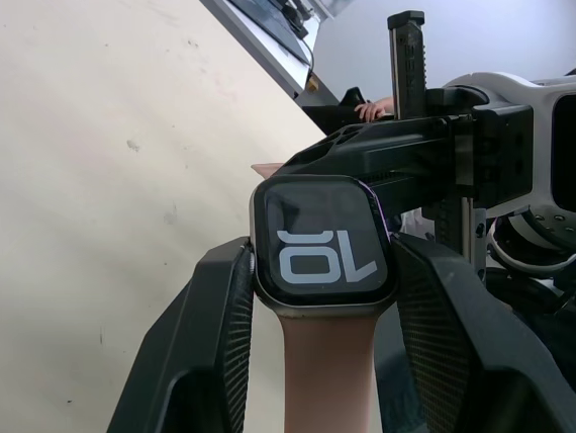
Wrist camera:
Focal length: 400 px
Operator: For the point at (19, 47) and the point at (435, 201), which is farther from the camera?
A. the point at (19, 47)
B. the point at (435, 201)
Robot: A
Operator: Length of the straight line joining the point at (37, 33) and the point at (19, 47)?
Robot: 2.6 cm
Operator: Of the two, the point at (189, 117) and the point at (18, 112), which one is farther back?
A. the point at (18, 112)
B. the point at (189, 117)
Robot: B
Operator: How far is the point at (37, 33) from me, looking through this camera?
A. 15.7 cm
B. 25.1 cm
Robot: B
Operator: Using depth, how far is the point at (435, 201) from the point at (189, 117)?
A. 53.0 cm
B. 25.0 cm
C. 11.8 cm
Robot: B
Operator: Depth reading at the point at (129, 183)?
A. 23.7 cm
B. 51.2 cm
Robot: A
